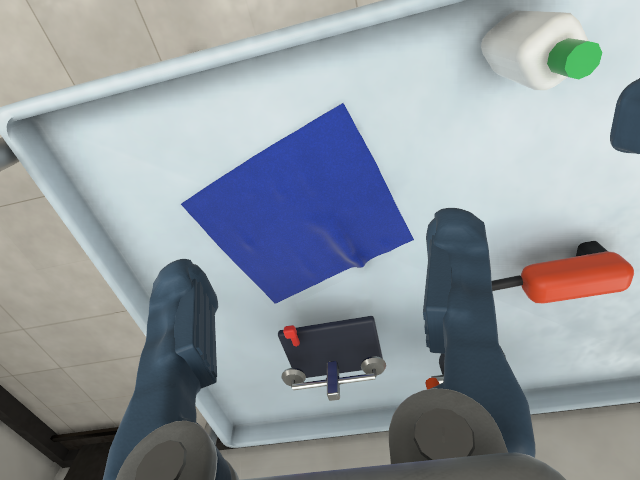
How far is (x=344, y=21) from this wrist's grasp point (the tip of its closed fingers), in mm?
338

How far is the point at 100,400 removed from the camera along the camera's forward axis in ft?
6.79

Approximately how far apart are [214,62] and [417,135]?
0.864ft

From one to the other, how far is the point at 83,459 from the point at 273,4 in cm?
266.9

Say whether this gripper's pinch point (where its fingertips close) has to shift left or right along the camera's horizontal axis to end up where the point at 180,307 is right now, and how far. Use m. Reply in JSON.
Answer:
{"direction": "left", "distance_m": 0.039}

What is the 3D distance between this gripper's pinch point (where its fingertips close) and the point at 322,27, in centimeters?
33.7

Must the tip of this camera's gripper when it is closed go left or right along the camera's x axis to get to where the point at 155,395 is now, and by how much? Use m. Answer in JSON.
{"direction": "left", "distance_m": 0.035}

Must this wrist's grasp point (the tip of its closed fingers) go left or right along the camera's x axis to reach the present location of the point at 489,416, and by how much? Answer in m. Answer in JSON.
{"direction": "right", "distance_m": 0.030}

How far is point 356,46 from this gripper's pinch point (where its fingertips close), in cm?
38.2

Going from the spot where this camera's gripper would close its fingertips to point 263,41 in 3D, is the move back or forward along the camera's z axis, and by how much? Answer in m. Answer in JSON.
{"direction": "forward", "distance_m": 0.258}

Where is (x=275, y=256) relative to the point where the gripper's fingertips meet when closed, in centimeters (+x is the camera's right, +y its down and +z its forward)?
(-7.1, 2.0, 46.6)

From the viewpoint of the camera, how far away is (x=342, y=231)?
1.821 feet

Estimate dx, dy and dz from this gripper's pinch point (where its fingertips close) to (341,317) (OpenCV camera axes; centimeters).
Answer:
(4.1, 13.5, 54.1)

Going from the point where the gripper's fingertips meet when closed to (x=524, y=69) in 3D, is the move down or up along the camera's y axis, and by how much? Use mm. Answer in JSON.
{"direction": "up", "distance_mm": 164}

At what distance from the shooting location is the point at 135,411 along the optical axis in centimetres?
7.9

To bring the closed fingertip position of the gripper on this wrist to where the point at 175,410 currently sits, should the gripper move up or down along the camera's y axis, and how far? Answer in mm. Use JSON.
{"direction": "down", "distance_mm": 30}

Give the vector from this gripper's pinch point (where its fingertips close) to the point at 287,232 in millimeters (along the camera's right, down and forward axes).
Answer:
(-49, -18, 441)

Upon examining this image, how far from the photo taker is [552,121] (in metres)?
0.47

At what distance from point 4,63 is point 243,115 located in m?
1.14

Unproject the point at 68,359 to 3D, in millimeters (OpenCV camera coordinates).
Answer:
(-1300, 618, 1875)
